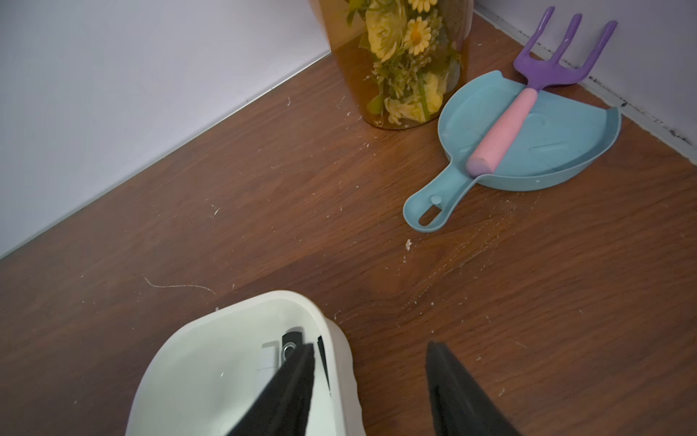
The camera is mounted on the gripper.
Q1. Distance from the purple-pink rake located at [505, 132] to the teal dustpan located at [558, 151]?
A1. 51 millimeters

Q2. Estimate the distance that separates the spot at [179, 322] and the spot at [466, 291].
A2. 320 millimeters

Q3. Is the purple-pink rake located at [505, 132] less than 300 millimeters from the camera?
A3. yep

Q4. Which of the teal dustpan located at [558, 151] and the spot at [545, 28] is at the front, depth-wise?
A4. the teal dustpan located at [558, 151]

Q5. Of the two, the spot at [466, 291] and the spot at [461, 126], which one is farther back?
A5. the spot at [461, 126]

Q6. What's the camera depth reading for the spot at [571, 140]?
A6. 229 millimeters

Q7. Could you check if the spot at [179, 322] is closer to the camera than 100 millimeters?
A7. nope

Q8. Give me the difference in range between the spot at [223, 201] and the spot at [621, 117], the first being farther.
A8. 135 millimeters

